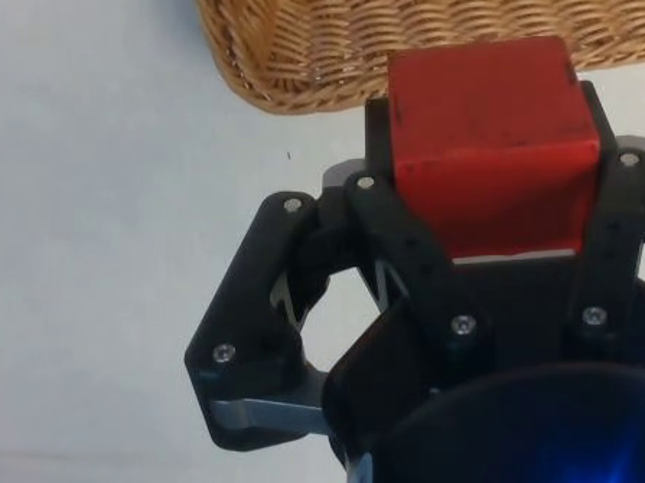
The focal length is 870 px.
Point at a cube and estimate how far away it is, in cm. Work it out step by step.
Position in the image: (489, 146)
Endpoints: (393, 159), (600, 142)
Size in pixels = sqrt((600 - 393)**2 + (159 - 142)**2) = 208 px
Real size ~ 4.2 cm
Depth = focal length * real size / size in pixels = 870 * 4.2 / 208 = 17.6 cm
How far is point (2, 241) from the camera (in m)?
0.536
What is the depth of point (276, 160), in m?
0.516
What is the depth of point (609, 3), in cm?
42.2
